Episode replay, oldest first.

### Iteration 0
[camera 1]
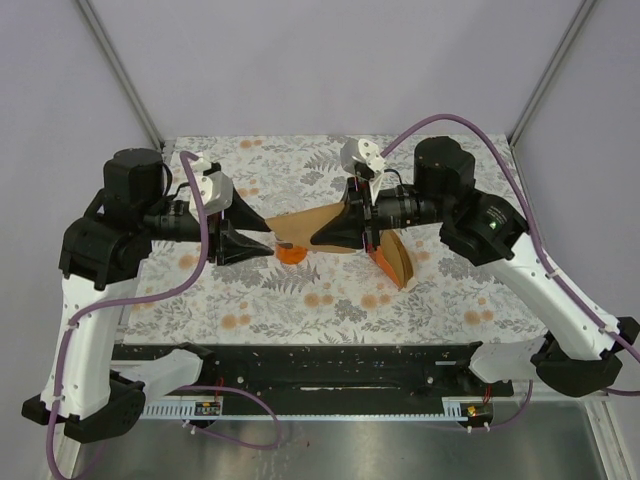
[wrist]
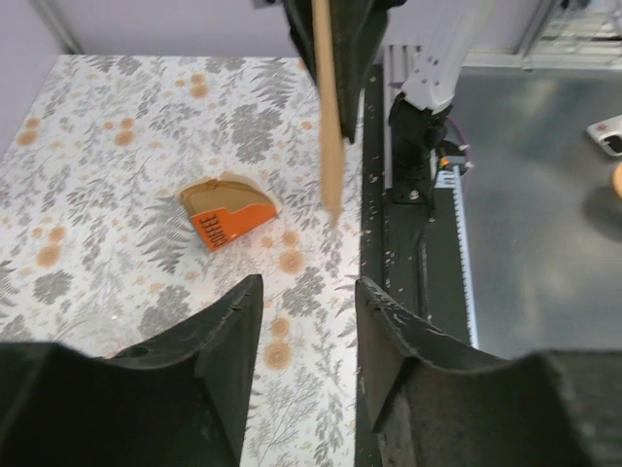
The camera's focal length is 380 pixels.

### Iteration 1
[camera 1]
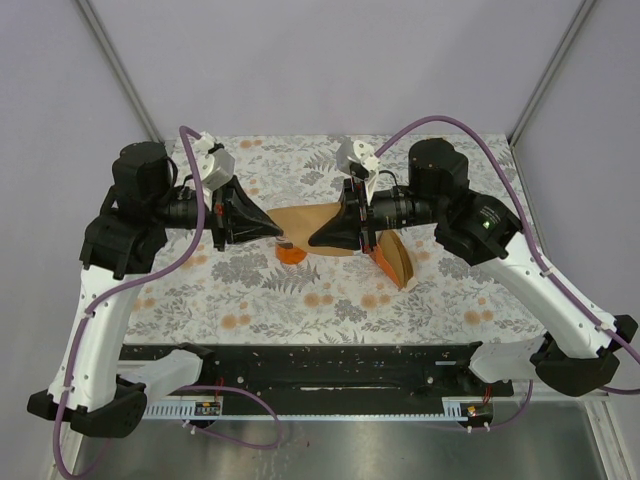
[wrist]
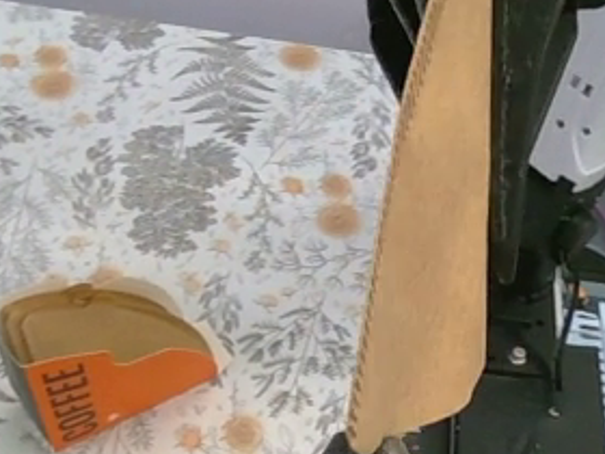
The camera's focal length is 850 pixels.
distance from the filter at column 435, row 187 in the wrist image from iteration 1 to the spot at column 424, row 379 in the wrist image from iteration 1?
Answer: Approximately 3.6 centimetres.
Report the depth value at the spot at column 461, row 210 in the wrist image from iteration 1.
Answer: Approximately 15.6 centimetres.
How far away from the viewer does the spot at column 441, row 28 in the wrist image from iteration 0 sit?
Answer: Approximately 47.0 centimetres.
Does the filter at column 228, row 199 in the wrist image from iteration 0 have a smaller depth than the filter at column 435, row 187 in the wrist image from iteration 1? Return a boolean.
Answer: False
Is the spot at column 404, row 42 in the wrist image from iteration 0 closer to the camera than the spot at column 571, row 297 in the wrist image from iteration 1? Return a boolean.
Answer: False
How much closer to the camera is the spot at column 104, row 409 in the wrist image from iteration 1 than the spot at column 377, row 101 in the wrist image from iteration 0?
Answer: 20.5 centimetres.
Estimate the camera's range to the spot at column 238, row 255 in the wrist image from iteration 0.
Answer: Approximately 62.1 centimetres.
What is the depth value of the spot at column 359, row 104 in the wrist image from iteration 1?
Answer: Approximately 84.8 centimetres.
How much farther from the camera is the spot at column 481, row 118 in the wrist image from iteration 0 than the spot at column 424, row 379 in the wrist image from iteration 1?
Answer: 58.3 centimetres.
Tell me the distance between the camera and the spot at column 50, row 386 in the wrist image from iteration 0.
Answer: Approximately 3.7 centimetres.
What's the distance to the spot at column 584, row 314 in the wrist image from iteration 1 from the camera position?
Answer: Approximately 69.5 centimetres.
